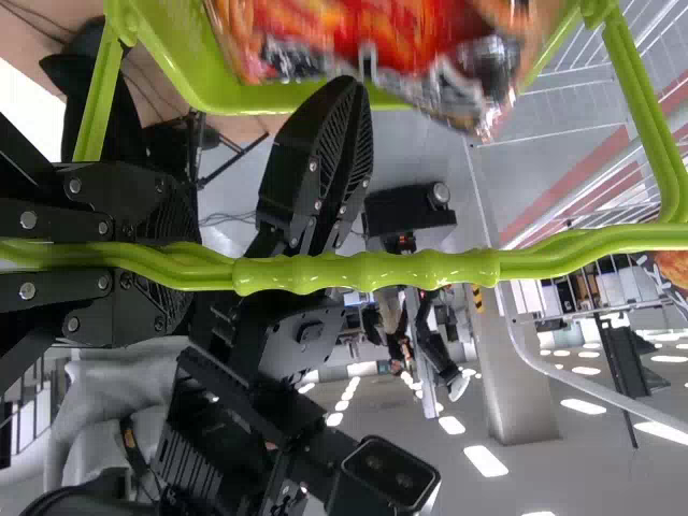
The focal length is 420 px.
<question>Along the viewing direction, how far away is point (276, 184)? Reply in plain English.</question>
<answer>The camera is 201 mm from point (276, 184).</answer>
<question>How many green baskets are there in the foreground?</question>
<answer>One</answer>
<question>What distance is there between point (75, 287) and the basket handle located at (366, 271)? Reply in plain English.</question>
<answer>Roughly 96 mm in a straight line.</answer>
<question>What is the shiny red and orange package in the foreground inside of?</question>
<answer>A green basket</answer>
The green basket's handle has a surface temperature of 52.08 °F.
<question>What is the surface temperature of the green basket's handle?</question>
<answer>52.08 °F</answer>
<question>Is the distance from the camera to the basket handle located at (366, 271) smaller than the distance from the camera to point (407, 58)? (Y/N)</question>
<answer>Y.</answer>
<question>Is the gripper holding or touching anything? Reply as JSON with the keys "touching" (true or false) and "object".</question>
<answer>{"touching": true, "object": "green basket handle"}</answer>
